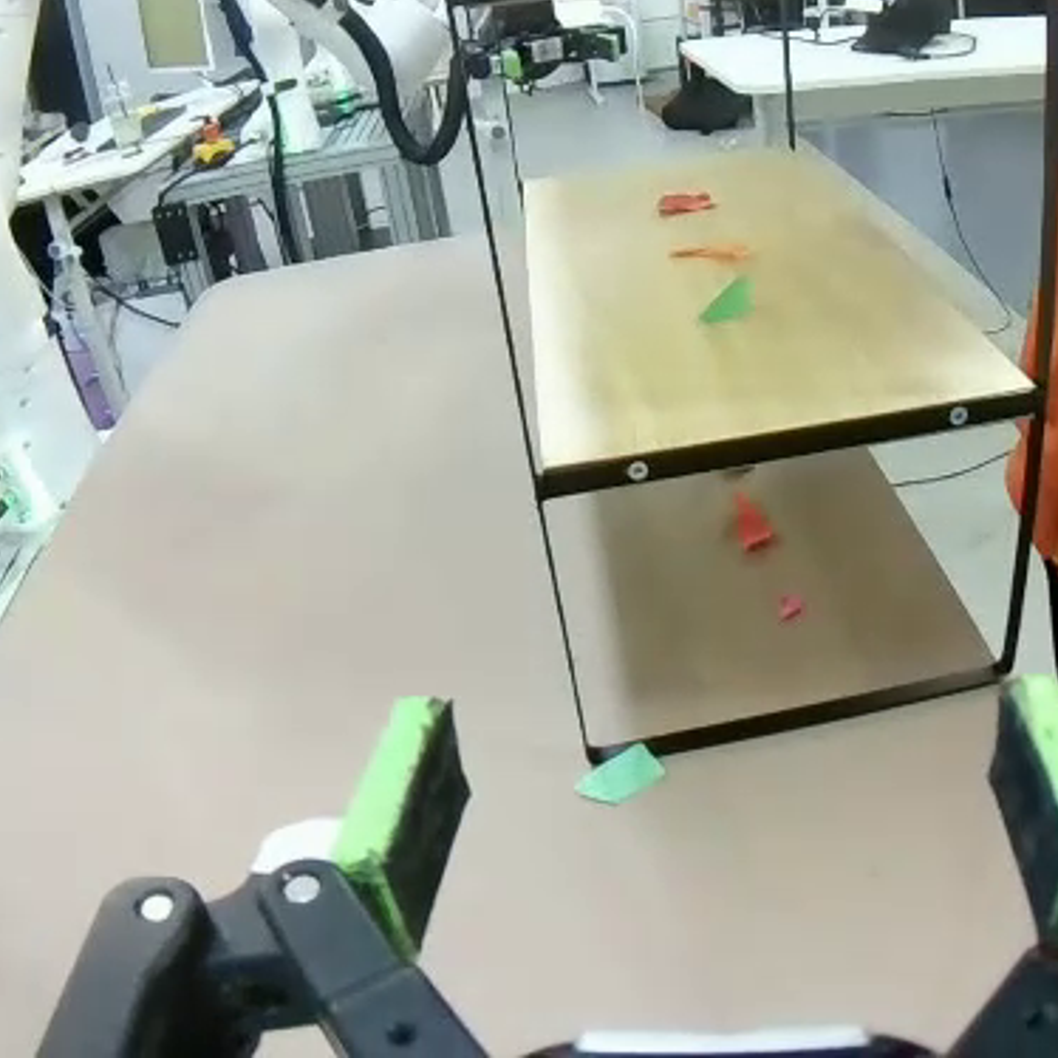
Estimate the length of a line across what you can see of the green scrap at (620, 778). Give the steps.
Actual size: about 3.5 cm
Opposite edges: (589, 798), (654, 757)
Apparent size = sqrt((654 - 589)^2 + (798 - 757)^2) = 77 px
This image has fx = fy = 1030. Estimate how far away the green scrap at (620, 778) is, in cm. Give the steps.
Distance from the camera = focal length * actual size / apparent size = 1030 * 3.5 / 77 = 46.8 cm
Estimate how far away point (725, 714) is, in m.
0.47
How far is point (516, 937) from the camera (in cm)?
37.9
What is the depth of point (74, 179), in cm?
213.8
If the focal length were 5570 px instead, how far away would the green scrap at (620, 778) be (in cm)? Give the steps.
Distance from the camera = focal length * actual size / apparent size = 5570 * 3.5 / 77 = 253.2 cm
